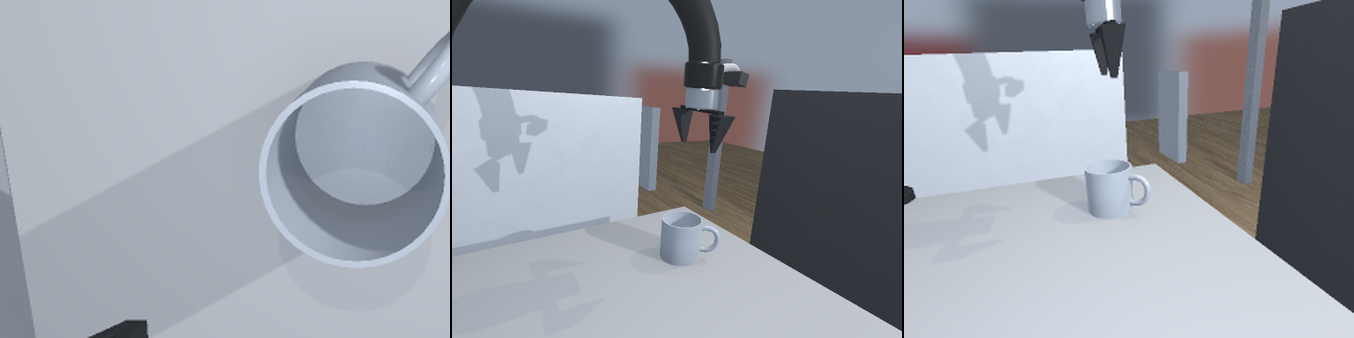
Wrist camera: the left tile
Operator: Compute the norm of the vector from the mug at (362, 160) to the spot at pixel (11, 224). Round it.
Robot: 69cm
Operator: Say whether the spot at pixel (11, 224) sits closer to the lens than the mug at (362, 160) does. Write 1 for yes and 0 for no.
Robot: 0
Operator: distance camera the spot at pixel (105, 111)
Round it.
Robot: 37cm
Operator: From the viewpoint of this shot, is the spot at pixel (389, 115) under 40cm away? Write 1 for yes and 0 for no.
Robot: 1
